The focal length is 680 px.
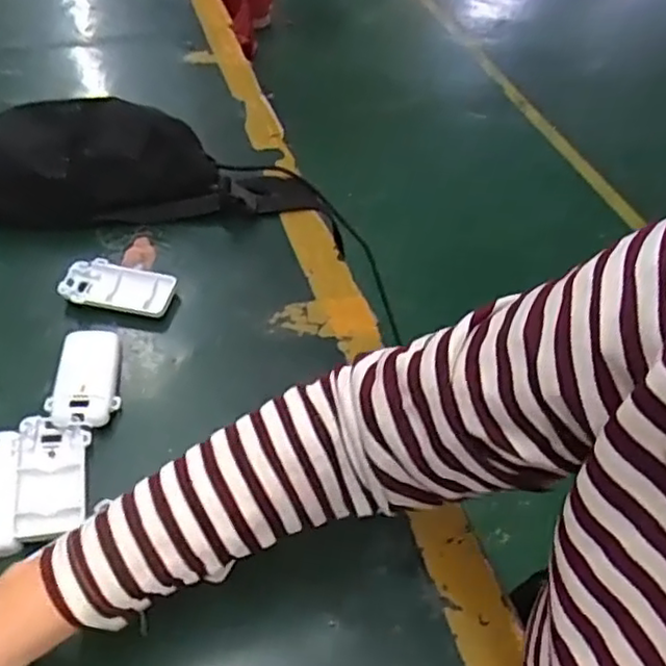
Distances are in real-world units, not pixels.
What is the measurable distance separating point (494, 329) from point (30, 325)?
418 mm

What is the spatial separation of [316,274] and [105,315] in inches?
7.62

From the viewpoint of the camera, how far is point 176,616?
40.8 centimetres

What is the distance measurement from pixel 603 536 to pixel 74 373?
15.80 inches

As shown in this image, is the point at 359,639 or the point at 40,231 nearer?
the point at 359,639

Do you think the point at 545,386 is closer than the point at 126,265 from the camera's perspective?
Yes

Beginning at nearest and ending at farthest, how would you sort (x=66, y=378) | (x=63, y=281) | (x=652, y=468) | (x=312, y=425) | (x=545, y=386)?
1. (x=652, y=468)
2. (x=545, y=386)
3. (x=312, y=425)
4. (x=66, y=378)
5. (x=63, y=281)

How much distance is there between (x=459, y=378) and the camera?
321 millimetres

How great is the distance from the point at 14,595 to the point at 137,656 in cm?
9.0

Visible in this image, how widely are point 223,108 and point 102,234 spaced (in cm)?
31.5

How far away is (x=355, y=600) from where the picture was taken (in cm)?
43.3

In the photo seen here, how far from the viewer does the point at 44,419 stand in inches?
19.80

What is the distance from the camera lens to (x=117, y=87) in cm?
92.9

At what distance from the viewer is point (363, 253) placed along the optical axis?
75.0 cm

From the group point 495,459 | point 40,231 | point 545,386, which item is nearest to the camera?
point 545,386

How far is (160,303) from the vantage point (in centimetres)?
59.8

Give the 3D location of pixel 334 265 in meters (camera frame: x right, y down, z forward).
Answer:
(0.002, -0.065, 0.653)

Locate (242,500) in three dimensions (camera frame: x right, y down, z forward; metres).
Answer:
(-0.047, 0.088, 0.356)

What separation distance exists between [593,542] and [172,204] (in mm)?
531

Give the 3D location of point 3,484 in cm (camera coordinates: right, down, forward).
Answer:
(-22.2, 10.2, 45.8)

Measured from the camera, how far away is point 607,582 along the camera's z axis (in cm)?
27.3

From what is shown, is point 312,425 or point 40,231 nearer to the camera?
point 312,425

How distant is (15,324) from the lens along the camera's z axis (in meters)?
0.577
